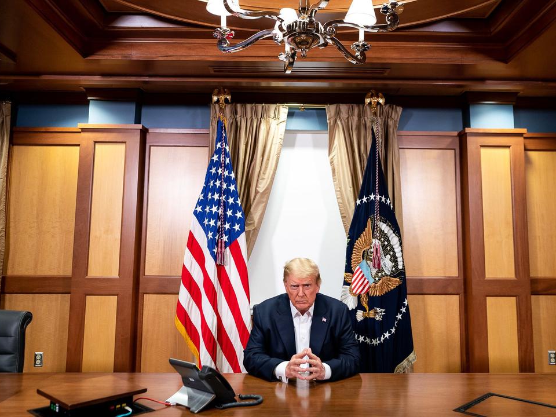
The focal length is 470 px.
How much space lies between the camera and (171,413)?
1.77 meters

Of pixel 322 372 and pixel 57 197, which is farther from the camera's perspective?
pixel 57 197

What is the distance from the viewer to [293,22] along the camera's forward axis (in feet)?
6.47

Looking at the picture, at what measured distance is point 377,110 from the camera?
398cm

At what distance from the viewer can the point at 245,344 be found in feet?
11.8

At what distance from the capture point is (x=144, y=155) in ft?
13.6

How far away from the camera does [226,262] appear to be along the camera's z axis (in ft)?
12.1

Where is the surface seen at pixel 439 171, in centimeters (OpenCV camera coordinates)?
(141, -33, 407)

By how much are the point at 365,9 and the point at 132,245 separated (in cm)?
270

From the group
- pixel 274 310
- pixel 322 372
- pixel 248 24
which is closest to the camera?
pixel 322 372

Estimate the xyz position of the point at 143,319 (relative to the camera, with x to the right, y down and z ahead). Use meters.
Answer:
(-1.10, 0.92, 4.00)

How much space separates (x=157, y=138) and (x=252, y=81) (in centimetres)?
98

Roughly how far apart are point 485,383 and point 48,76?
12.6ft

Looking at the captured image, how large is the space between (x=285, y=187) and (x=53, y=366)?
7.97ft

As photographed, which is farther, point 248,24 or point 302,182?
point 302,182

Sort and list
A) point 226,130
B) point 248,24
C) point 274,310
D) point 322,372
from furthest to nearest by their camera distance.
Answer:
point 226,130 > point 248,24 > point 274,310 > point 322,372

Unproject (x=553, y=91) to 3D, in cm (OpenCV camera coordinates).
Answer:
(238, -101, 395)

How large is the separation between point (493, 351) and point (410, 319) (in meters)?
0.74

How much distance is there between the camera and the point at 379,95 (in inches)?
156

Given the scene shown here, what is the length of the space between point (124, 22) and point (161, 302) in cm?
219

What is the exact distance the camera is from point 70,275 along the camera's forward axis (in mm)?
4116

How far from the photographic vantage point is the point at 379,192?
377cm
